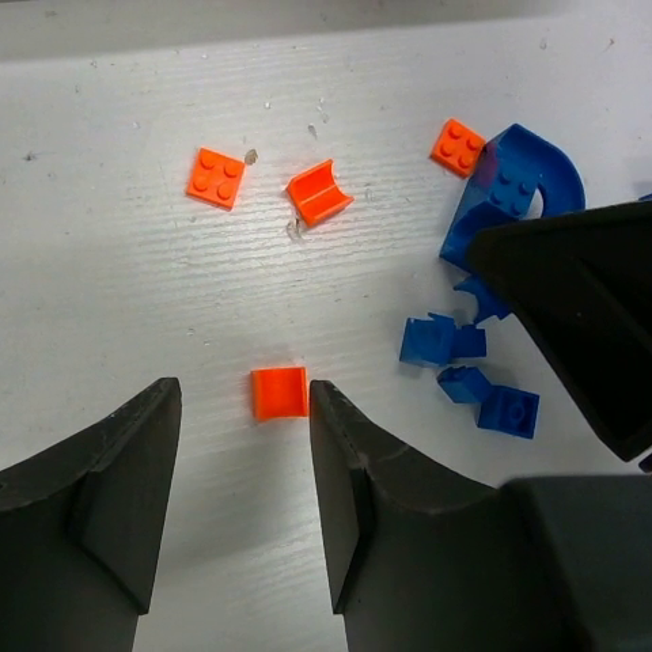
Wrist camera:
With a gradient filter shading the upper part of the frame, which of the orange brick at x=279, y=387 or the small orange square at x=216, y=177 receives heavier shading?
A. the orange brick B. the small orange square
B
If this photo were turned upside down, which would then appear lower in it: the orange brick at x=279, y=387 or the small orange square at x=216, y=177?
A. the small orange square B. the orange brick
A
